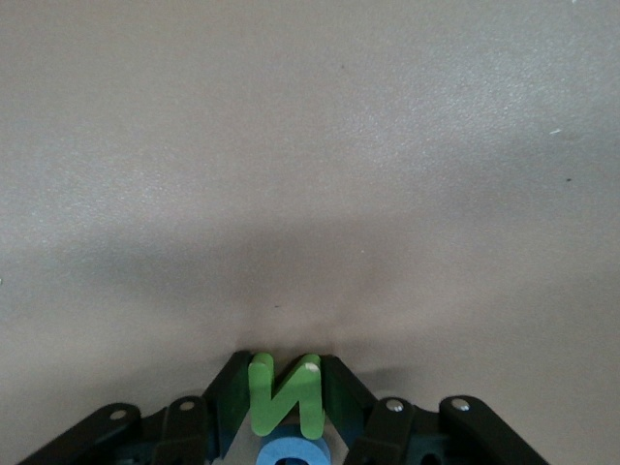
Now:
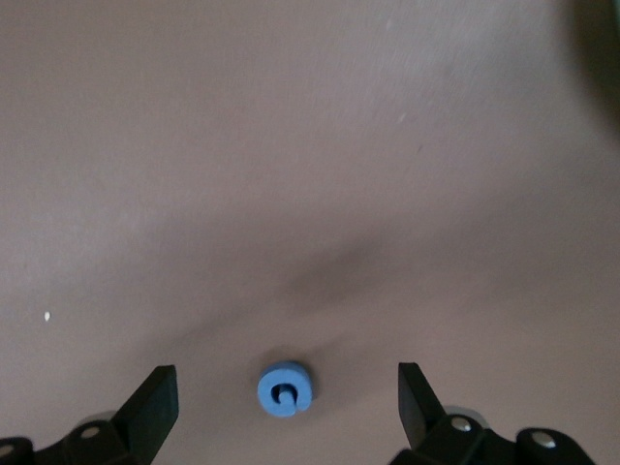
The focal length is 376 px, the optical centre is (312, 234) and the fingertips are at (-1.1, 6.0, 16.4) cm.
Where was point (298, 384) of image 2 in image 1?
[310, 456]
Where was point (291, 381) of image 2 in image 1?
[300, 454]
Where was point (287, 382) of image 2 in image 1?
[295, 455]
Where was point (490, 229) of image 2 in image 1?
out of view
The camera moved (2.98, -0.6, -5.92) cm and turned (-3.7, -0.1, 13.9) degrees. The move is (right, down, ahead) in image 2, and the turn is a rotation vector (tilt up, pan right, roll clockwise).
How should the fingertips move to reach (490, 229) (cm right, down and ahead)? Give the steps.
Same point in image 1: out of view, so can't triangulate
Depth by eye ~ 20.3 cm
Right of the camera = (x - centre x) * depth / focal length = (490 - 312) * 20.3 / 376 = 9.6 cm
Down from the camera = (y - centre y) * depth / focal length = (229 - 234) * 20.3 / 376 = -0.3 cm
From the fingertips = (right, down, depth) - fingertips = (9.6, -0.3, 20.3) - (-1.1, 6.0, 16.4) = (10.7, -6.3, 3.9) cm
Would the fingertips close on that exact spot? no
